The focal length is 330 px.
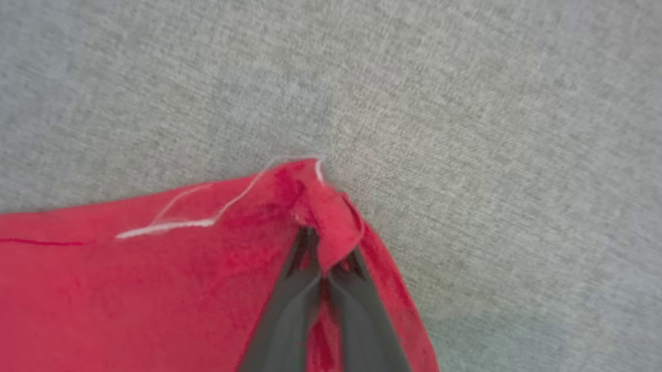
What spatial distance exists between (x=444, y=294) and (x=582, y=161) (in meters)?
0.054

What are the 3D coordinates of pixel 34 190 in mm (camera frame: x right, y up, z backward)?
(-86, -1, -89)

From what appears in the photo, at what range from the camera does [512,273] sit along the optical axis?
0.325ft

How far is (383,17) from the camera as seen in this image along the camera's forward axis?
90 mm

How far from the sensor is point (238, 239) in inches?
3.63

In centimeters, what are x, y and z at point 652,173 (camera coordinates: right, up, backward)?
(9.4, 0.4, -9.9)

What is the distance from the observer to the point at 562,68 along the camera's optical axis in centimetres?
9.4

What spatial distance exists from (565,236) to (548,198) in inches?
0.51

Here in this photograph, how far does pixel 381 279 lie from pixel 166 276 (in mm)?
62

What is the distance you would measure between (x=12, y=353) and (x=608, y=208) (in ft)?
0.602

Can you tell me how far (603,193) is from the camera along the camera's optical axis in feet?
0.323

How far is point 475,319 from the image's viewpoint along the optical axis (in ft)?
0.328

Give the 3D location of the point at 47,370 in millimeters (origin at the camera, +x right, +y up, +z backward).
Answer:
(-87, -56, -92)

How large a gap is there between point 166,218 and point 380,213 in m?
0.060

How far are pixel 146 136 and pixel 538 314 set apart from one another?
0.125 meters

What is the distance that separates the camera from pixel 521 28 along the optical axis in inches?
3.65

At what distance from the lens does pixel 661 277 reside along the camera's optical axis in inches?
4.04

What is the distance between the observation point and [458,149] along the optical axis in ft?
0.309
